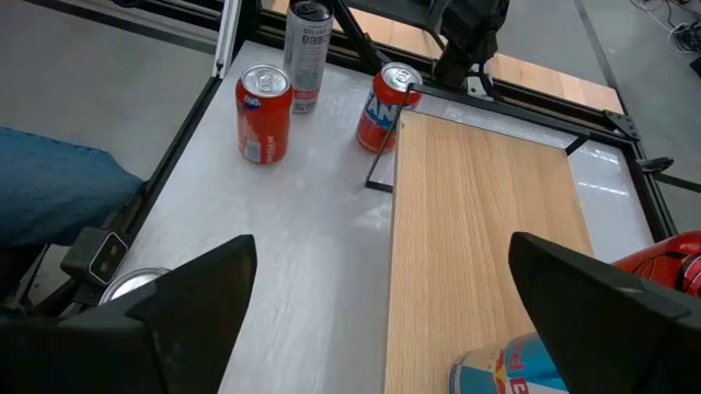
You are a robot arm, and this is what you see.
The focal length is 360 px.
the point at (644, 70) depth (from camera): 2.600 meters.
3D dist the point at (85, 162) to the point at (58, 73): 1.420 meters.
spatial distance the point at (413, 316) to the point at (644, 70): 3.315 meters.
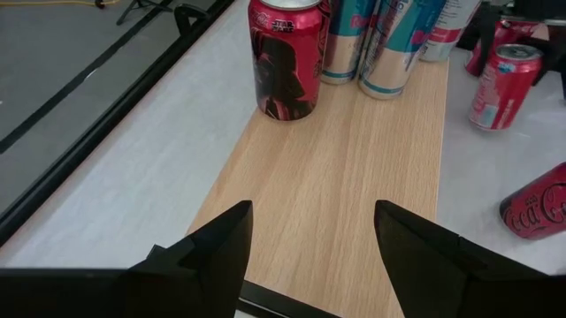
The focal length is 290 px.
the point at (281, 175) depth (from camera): 0.264 meters.
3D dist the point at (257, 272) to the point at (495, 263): 0.181 meters.
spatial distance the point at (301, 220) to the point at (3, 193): 1.707 meters.
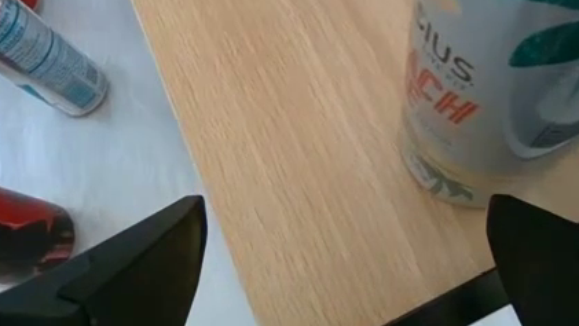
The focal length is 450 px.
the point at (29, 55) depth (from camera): 0.318 meters.
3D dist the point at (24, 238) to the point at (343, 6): 0.254 meters.
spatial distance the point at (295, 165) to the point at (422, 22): 0.101 meters.
